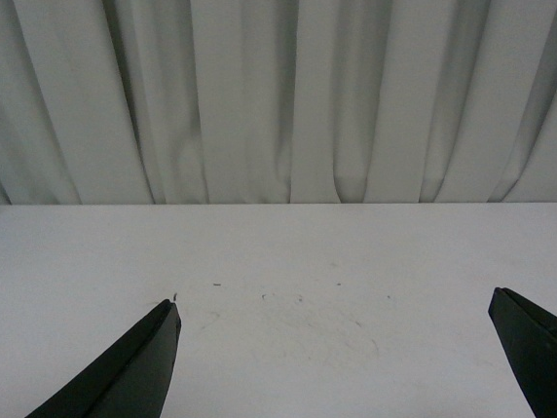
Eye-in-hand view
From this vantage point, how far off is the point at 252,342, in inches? ~16.3 in.
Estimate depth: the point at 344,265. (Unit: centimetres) ~53.6 cm.
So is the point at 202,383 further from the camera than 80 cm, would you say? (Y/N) N.
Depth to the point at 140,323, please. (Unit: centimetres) ~9.1 cm.
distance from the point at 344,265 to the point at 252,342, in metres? ~0.183 m.
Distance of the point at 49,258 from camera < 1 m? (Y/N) Y.
